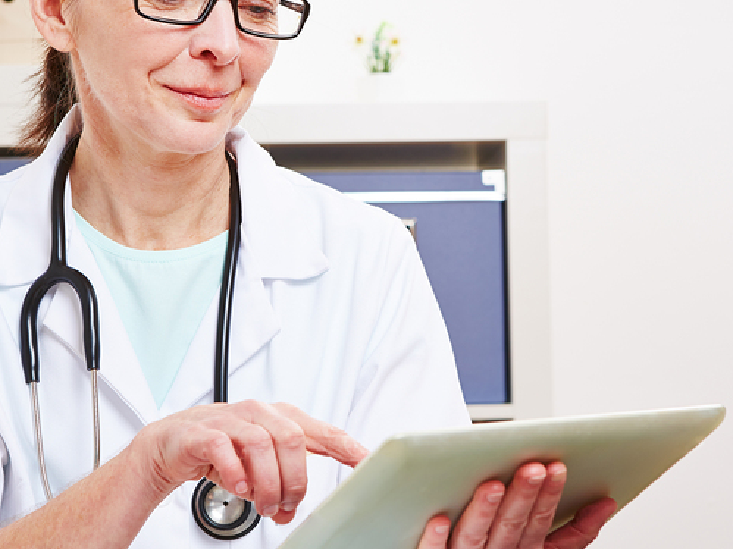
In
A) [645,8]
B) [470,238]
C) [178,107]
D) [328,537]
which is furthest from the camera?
[645,8]

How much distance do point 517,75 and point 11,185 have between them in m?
1.15

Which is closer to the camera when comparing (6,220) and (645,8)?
(6,220)

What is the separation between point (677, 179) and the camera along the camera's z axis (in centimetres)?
207

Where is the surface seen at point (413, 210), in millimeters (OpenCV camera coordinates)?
(68, -93, 1602)

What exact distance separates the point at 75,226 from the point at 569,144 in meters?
1.18

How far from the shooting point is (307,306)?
1.12m

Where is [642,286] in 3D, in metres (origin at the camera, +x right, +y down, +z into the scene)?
(0.52, 0.02, 2.08)

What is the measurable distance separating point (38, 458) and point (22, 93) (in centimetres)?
69

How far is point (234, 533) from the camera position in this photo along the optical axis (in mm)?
997

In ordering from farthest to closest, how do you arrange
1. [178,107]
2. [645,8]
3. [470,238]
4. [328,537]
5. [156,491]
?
[645,8], [470,238], [178,107], [156,491], [328,537]

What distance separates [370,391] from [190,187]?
287mm

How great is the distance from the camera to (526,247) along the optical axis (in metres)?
1.61

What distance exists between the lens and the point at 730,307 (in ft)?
6.84

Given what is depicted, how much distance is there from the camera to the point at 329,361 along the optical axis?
1.09m

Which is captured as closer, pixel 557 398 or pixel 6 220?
pixel 6 220

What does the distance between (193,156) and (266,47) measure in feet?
0.47

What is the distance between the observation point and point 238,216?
3.76 ft

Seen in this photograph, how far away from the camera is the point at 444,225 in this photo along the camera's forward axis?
161 cm

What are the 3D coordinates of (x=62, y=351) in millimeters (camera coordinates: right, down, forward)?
(-289, 73, 1057)

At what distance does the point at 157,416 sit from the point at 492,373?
2.29 ft

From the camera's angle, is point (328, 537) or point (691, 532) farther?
point (691, 532)

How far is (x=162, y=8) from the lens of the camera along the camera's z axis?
1.01 meters
